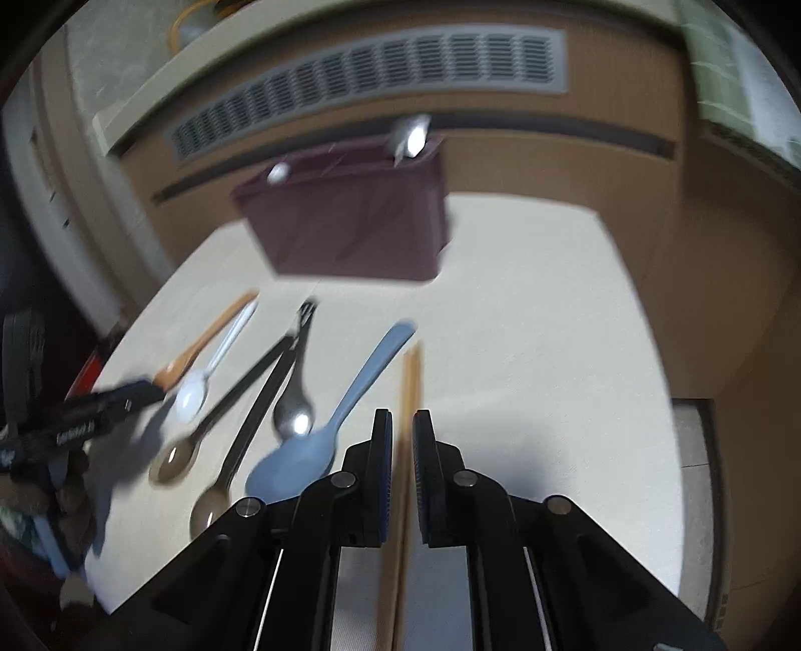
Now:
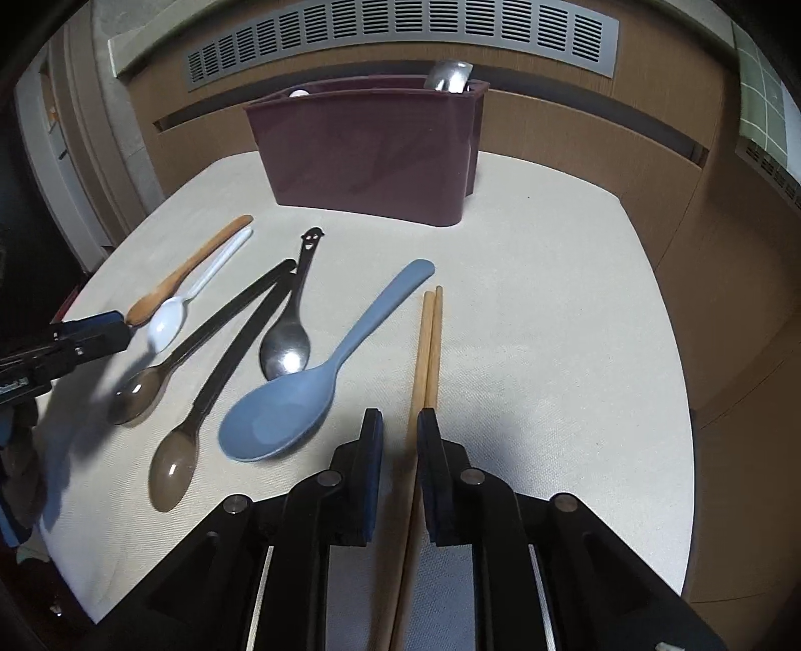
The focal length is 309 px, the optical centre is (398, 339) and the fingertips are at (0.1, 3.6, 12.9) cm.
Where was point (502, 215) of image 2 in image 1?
[477, 259]
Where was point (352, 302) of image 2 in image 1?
[346, 367]
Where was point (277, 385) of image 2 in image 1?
[290, 445]
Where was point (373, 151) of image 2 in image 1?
[352, 219]
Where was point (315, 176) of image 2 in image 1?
[304, 248]
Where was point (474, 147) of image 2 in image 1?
[439, 202]
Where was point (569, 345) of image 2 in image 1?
[545, 379]
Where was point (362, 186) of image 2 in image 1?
[347, 251]
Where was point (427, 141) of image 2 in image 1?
[396, 203]
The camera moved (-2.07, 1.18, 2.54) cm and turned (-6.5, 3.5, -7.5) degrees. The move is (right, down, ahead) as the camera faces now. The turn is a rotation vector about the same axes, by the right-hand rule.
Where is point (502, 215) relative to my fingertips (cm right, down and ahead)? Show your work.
Same point in image 1: (477, 259)
Lens distortion: too large to triangulate
Estimated depth ~ 23.1 cm
Right of the camera ~ 8.6 cm
Down from the camera ~ -10.3 cm
From the fingertips = (right, down, depth) - fingertips = (8.6, -10.3, 23.1) - (0.1, 3.6, 12.9) = (8.5, -13.9, 10.2) cm
Between the fingers? no
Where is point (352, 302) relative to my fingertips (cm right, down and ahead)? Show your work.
Same point in image 1: (346, 367)
Lens distortion: small
With the camera's turn undone = (346, 367) rotated by (6.5, -3.5, 7.5) degrees = (326, 324)
Parallax in x = 326 - 352 = -26 px
Pixels from centre = 326 - 398 = -72 px
Depth = (focal length * move right - pixels from centre * move ahead) / parallax = (309 * (-2.07) - (-72) * 2.54) / (-26) = (-639.63 - (-182.88)) / (-26) = -456.75 / (-26) = 17.6 cm
Right of the camera = (x - centre x) * depth / focal length = (352 - 398) * 17.6 / 309 = -2.6 cm
Down from the camera = (y - centre y) * depth / focal length = (302 - 339) * 17.6 / 309 = -2.1 cm
From the fingertips = (right, down, depth) - fingertips = (-2.6, -2.1, 17.6) - (0.1, 3.6, 12.9) = (-2.7, -5.7, 4.7) cm
Between the fingers? no
